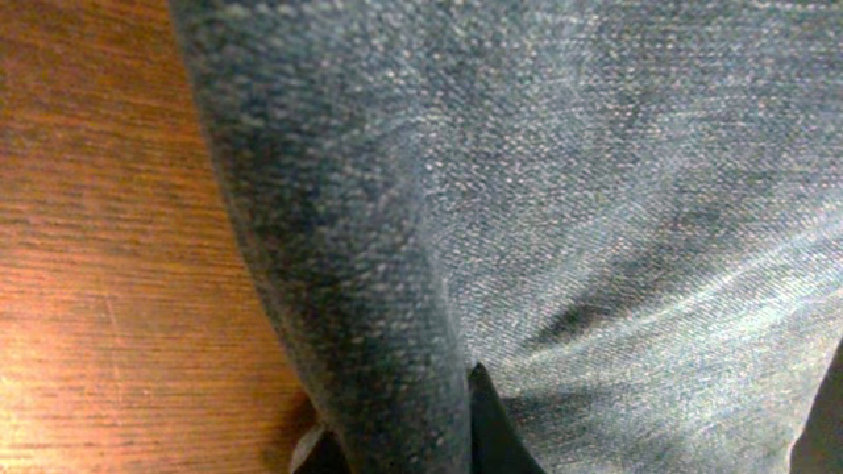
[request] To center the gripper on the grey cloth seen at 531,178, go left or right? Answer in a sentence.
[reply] Relative to the end effector, the grey cloth seen at 531,178 falls on the right.
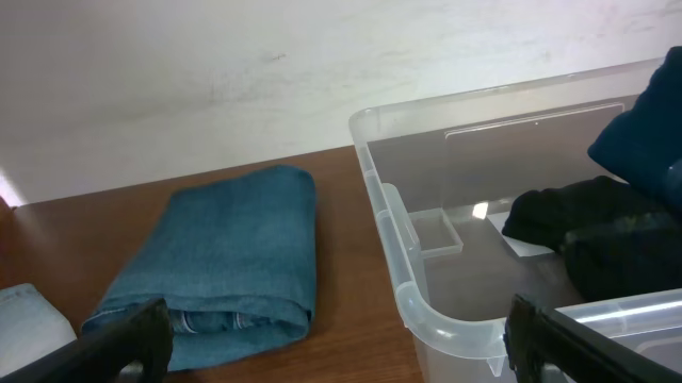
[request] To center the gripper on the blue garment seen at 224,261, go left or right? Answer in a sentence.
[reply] Relative to the end effector, the blue garment seen at 224,261 falls on the left.
